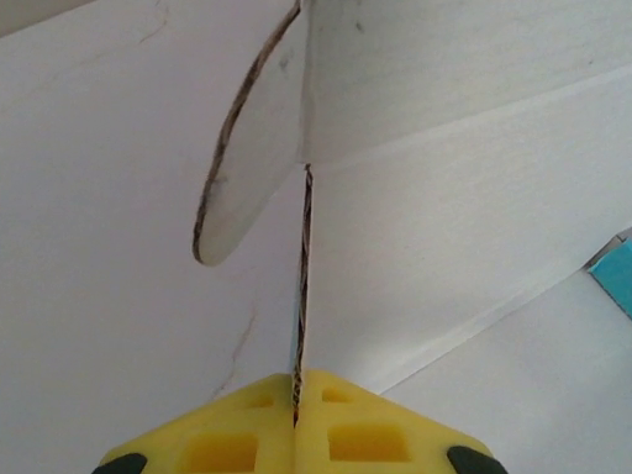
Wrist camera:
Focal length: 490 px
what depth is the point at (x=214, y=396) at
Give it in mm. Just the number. 215
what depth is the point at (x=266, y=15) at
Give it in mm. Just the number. 413
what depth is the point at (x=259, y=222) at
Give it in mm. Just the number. 277
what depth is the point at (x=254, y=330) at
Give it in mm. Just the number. 238
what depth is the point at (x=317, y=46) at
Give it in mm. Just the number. 60
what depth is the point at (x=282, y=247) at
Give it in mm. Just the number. 270
